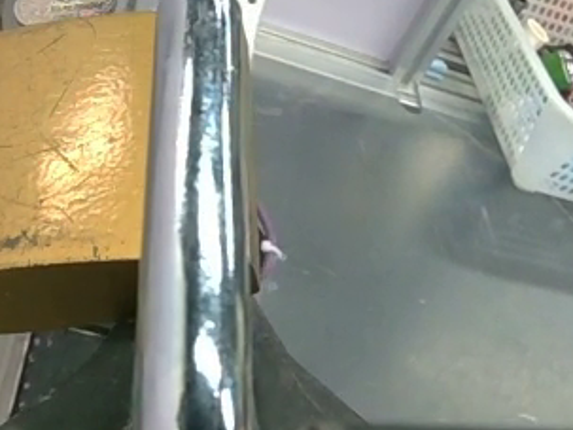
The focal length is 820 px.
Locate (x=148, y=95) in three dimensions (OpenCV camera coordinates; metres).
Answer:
(-0.021, -0.018, 0.122)

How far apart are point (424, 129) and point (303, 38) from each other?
0.15 metres

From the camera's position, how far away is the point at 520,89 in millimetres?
774

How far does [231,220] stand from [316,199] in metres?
0.56

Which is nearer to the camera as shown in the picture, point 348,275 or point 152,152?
point 152,152

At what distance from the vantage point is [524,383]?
60.5cm

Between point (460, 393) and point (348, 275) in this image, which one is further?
point (348, 275)

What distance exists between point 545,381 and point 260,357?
555mm

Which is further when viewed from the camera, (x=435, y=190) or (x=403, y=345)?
(x=435, y=190)

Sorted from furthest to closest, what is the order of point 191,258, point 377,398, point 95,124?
point 377,398
point 95,124
point 191,258

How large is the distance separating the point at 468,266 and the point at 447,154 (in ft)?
0.46

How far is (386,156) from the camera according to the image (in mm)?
734

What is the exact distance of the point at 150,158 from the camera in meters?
0.11

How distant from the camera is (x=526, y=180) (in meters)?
0.77

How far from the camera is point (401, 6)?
2.625ft

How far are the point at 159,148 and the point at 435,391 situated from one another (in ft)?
1.61

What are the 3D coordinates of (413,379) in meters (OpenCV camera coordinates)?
(0.084, 0.111, 0.564)

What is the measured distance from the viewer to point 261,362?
0.335 ft

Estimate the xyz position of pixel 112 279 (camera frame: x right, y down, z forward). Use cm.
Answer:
(-2.5, 0.9, 11.4)

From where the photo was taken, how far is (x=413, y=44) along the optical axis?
0.81m

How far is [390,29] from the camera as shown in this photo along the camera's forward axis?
0.82 metres

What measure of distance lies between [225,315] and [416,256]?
0.57 metres

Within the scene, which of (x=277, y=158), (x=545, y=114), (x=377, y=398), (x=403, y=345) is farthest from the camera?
(x=545, y=114)
